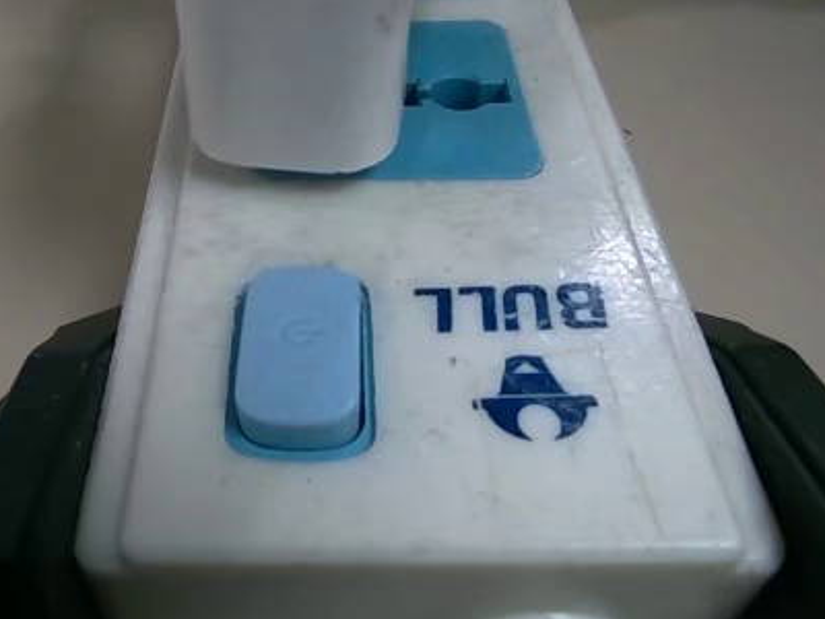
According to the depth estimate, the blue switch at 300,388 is 7 centimetres from the camera.
